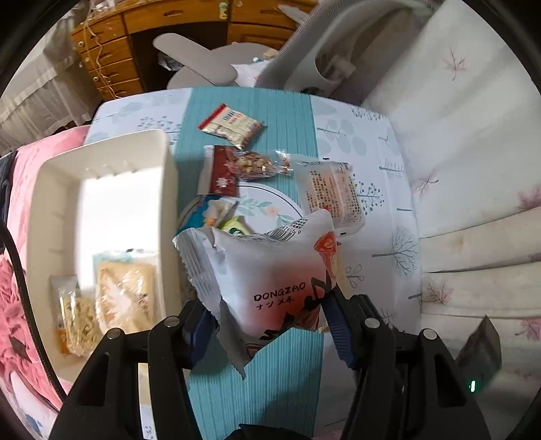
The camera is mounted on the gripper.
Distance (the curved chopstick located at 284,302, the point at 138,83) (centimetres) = No curved chopstick in view
est. distance the table located at 372,237 to the point at 103,206 (centimetres) = 44.1
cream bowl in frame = No
